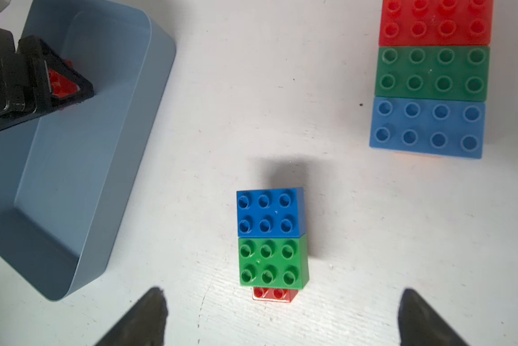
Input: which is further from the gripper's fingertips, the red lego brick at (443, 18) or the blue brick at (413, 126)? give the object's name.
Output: the red lego brick
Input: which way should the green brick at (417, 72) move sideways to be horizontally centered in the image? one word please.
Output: left
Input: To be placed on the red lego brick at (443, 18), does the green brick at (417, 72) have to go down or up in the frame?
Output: up
